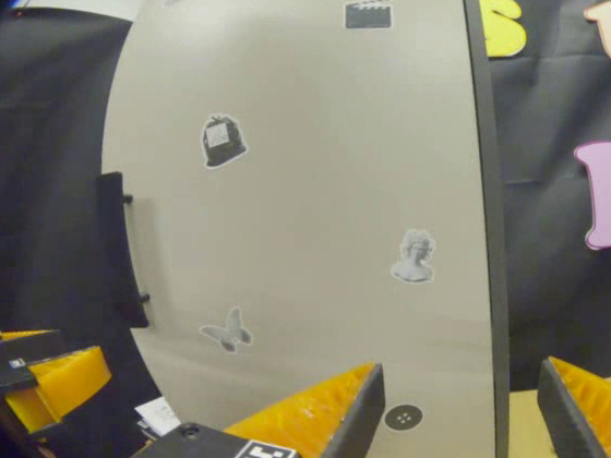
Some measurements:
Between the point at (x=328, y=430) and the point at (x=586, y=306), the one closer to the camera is the point at (x=328, y=430).
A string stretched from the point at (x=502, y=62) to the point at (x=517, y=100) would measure twelve centimetres.
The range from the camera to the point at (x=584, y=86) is fifty-two centimetres.
